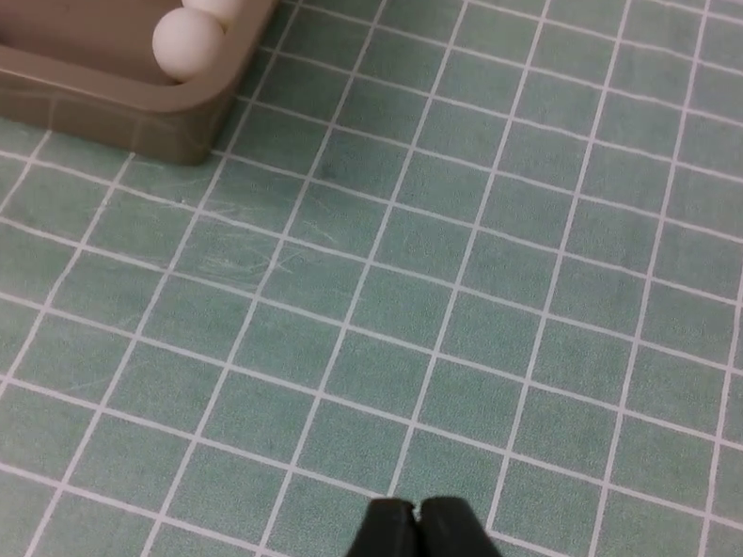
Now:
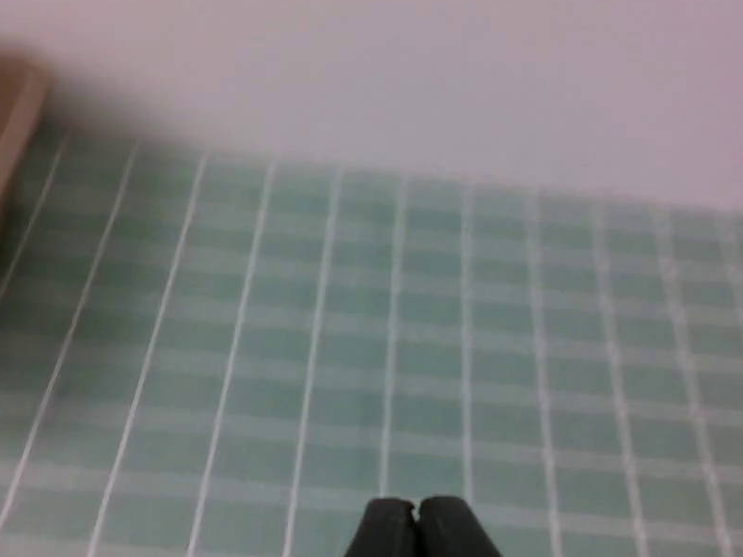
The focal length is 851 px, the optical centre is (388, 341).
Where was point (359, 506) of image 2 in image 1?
[611, 340]
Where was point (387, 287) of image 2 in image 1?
[677, 106]
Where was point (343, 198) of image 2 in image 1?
out of view
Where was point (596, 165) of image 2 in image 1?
out of view
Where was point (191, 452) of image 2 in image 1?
[447, 250]
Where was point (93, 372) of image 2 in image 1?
[359, 149]
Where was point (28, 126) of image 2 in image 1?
out of view
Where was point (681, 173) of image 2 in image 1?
out of view
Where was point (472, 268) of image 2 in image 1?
out of view
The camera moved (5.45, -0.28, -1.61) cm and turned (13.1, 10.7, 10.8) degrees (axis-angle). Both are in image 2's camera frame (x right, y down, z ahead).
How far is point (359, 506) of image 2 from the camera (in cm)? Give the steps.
Same point in image 1: (611, 340)
Lens distortion: small
Without the rotation = (611, 340) rotated by (-13.1, -10.7, -10.8) degrees = (465, 507)
Parallax in x = 465 - 359 = 106 px
Pixels from centre = 465 - 388 = 77 px
Depth = (focal length * move right - pixels from centre * move ahead) / parallax = (851 * 5.45 - 77 * (-1.61)) / 106 = (4637.95 - (-123.97)) / 106 = 4761.92 / 106 = 44.9 cm
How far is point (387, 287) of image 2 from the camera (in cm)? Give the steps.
Same point in image 1: (677, 106)
Lens distortion: small
Without the rotation = (677, 106) rotated by (-13.1, -10.7, -10.8) degrees = (474, 280)
Parallax in x = 474 - 387 = 87 px
Pixels from centre = 474 - 388 = 86 px
Depth = (focal length * move right - pixels from centre * move ahead) / parallax = (851 * 5.45 - 86 * (-1.61)) / 87 = (4637.95 - (-138.46)) / 87 = 4776.41 / 87 = 54.9 cm
